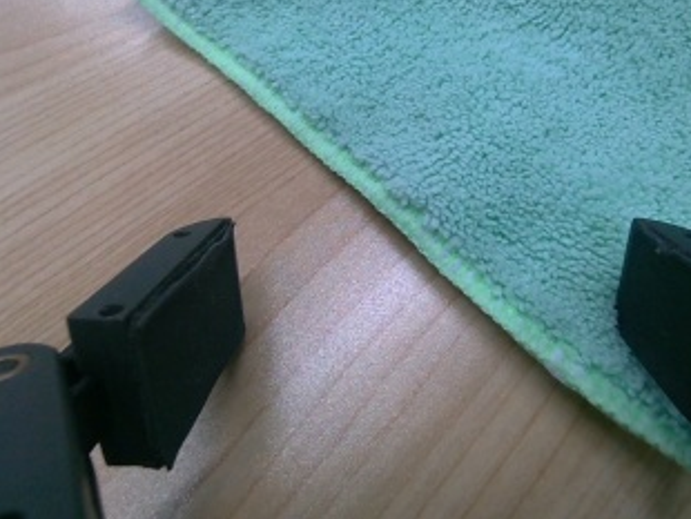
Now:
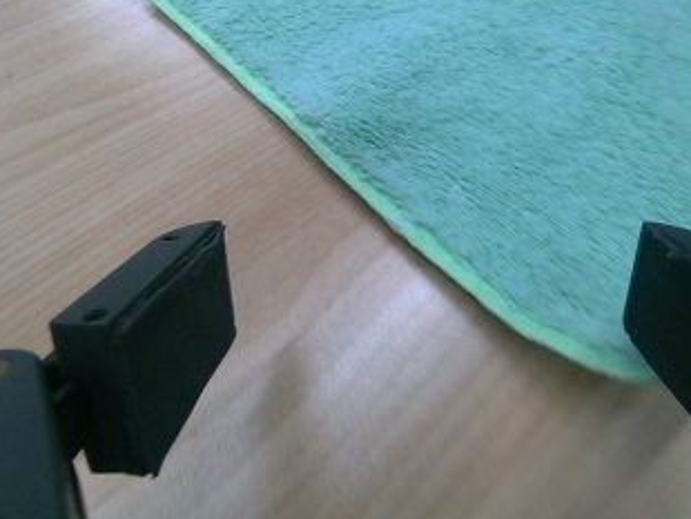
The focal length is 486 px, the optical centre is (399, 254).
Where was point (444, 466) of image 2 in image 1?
out of view
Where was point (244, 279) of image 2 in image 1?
hidden
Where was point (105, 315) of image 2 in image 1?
on the gripper
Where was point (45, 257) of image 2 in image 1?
out of view
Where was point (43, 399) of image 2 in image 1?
on the gripper
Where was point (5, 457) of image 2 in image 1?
on the gripper
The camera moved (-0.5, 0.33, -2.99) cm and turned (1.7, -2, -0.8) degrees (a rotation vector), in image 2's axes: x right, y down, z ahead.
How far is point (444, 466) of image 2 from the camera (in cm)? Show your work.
In image 1: out of view, so can't triangulate
Depth ≈ 11.4 cm
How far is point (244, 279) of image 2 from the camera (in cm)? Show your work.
In image 1: hidden, so can't triangulate
Depth ≈ 13.6 cm
